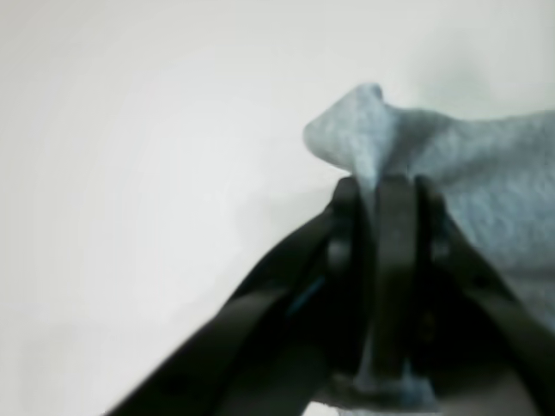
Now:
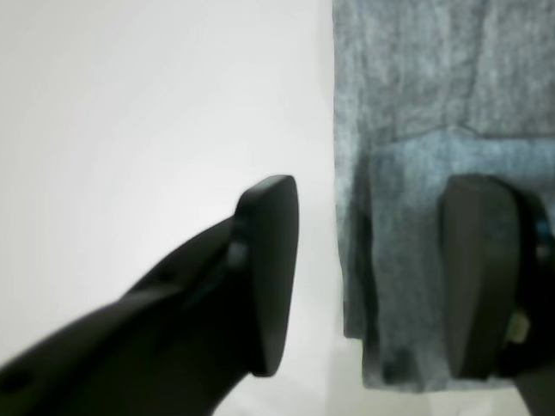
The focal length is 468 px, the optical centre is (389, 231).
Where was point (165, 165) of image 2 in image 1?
out of view
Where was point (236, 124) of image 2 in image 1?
out of view
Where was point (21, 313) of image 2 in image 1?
out of view
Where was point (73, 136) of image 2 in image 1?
out of view
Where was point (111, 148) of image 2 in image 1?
out of view
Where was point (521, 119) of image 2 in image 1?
out of view
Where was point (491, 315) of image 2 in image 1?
on the gripper
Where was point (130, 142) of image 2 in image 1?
out of view
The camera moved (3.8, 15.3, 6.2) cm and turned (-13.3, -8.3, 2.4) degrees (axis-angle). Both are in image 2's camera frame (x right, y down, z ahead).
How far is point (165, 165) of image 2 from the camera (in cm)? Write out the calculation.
Same point in image 1: out of view, so can't triangulate
Depth by eye ≈ 17.2 cm
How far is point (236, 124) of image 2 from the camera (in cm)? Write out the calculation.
Same point in image 1: out of view, so can't triangulate
Depth by eye ≈ 16.7 cm
